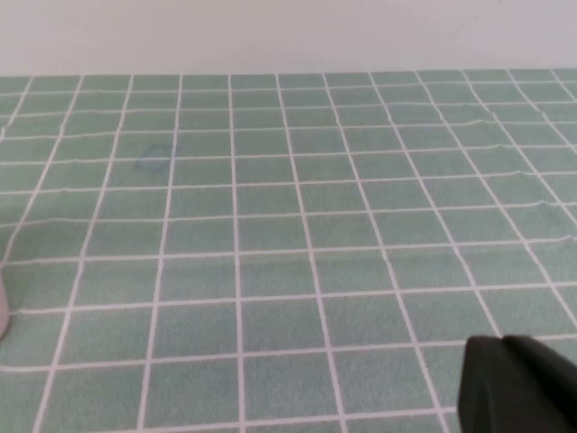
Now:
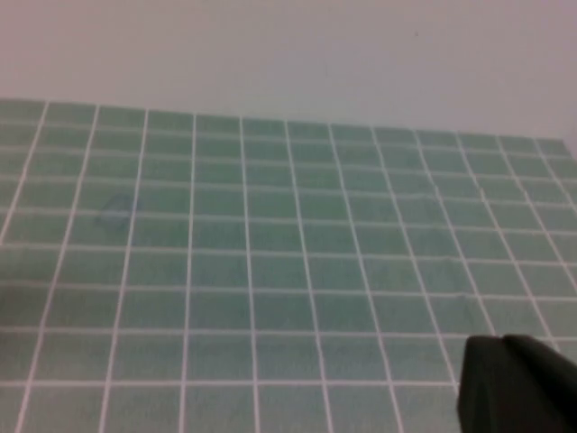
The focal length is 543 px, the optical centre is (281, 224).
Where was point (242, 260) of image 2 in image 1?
[290, 189]
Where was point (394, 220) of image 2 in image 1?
[452, 145]
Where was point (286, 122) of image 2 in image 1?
[323, 74]
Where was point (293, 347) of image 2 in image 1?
[357, 261]
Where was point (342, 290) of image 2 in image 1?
[404, 209]
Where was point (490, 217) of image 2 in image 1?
[560, 135]
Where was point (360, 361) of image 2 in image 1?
[435, 270]
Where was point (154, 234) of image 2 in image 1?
[196, 174]
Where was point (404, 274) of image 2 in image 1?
[472, 190]
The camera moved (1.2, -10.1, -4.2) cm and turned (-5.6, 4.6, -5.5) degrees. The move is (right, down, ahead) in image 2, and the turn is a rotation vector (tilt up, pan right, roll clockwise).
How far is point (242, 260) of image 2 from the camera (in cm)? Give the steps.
Match in image 1: (290, 189)
Lens distortion: small
Corrected for the turn = (290, 189) rotated by (5.6, -4.6, 5.5) degrees = (252, 134)
Disparity in y = 134 - 260 = -126 px
Pixels from centre = 134 - 224 = -90 px
Depth = (focal length * move down - pixels from centre * move ahead) / disparity = (543 * (-10.1) - (-90) * (-4.2)) / (-126) = (-5484.3 - 378) / (-126) = -5862.3 / (-126) = 46.5 cm
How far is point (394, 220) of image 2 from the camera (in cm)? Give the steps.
Match in image 1: (452, 145)
Lens distortion: small
Corrected for the turn = (452, 145) rotated by (5.6, -4.6, 5.5) degrees = (417, 107)
Disparity in y = 107 - 220 = -113 px
Pixels from centre = 107 - 224 = -117 px
Depth = (focal length * move down - pixels from centre * move ahead) / disparity = (543 * (-10.1) - (-117) * (-4.2)) / (-113) = (-5484.3 - 491.4) / (-113) = -5975.7 / (-113) = 52.9 cm
